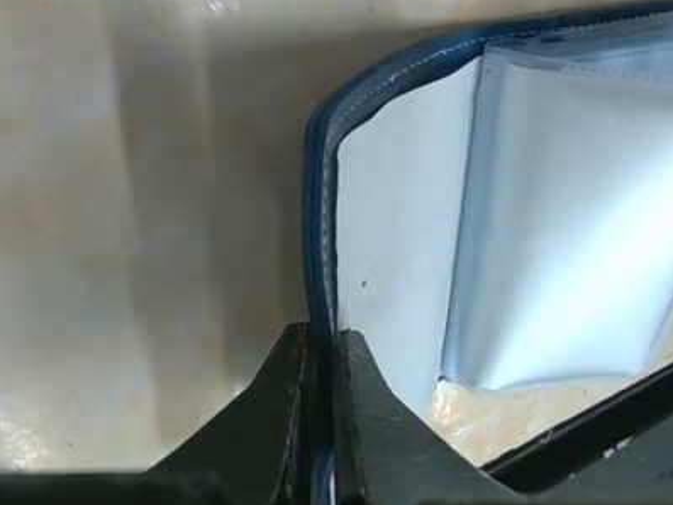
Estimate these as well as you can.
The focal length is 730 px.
**Where along the depth axis is pixel (182, 388), counting from the camera, in mm?**
169

**For the log: distance between pixel (38, 133) and pixel (597, 271), in mm?**
130

**What distance is pixel (531, 209) from the camera at, in mm?**
169

**How far back is pixel (597, 271) relative to pixel (358, 46), as seen by the camera, in mm?**
28

**Could you work out the distance between pixel (290, 114) and pixel (531, 209), in mm?**
60

**Camera distance of pixel (300, 377), in mm?**
112

**Estimate depth: pixel (38, 133). (Unit: mm)**
125

